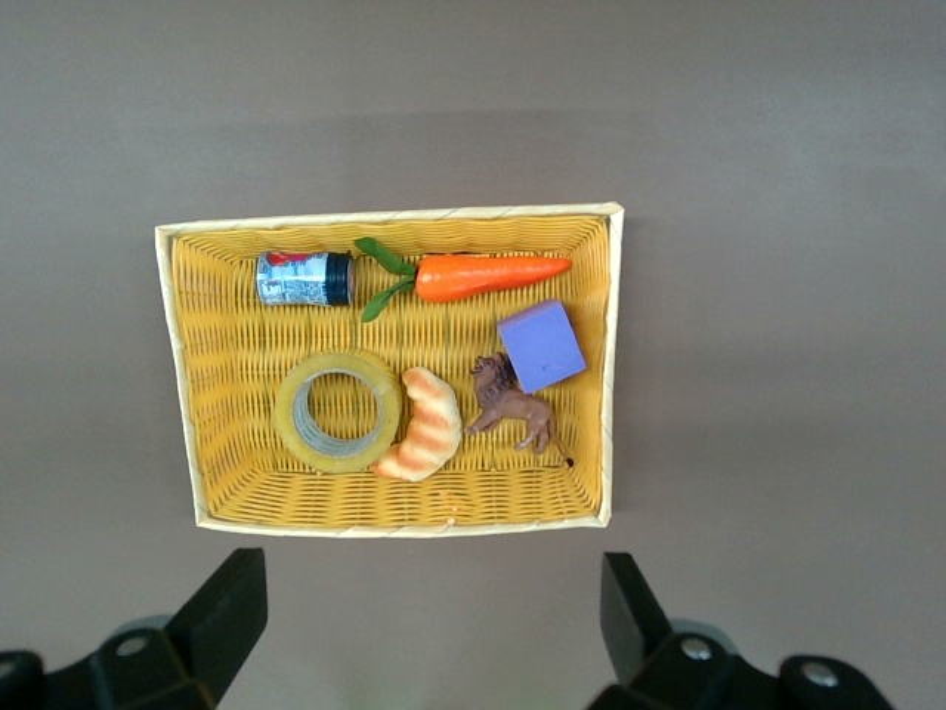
Distance from the tape at (330, 454) to the yellow wicker basket at (234, 343), in cm? Leave out the unit.

15

Determine whether the yellow wicker basket is narrower than 30 cm. Answer yes or no.

no

How wide does the hand have to open to take the tape, in cm? Leave out the unit.

11

If I'm looking through this camera, how far away is the carrot toy, in cm? Leave out the unit.

51

From the camera, how far is the tape, in cm? Leave out the unit.

52

